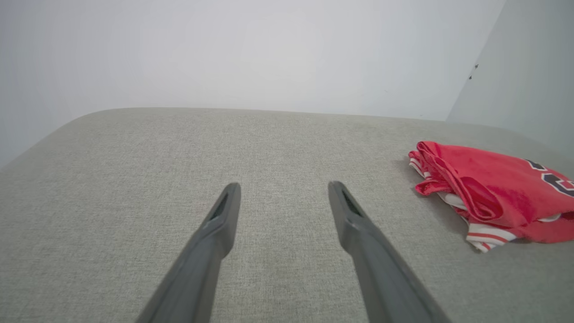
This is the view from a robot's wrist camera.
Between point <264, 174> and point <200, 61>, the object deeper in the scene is point <200, 61>.
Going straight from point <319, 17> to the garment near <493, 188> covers 50.3 cm.
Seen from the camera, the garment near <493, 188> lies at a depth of 23.5 cm.
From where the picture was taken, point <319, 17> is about 54.0 cm away.
